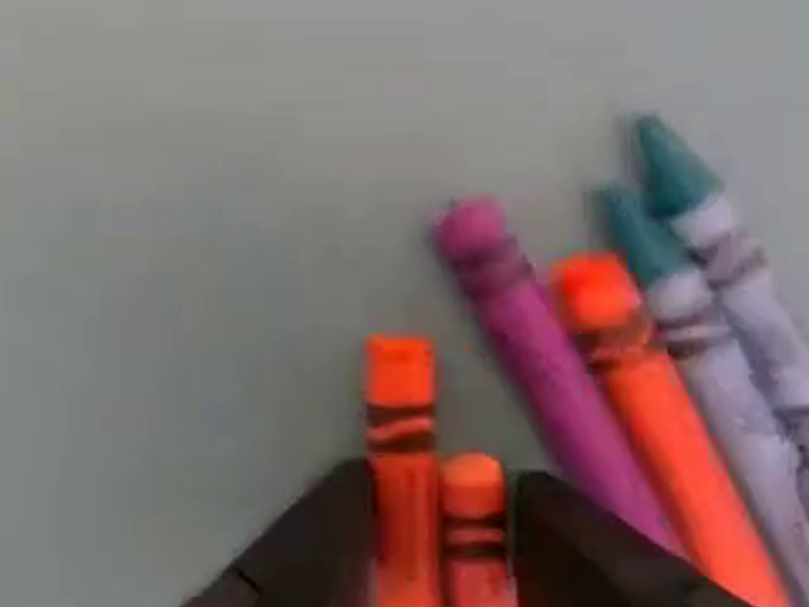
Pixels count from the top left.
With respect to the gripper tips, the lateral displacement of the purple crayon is 1.0 cm to the right.
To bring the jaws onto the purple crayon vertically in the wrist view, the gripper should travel 2.3 cm up.
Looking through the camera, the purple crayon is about 10.1 cm away.
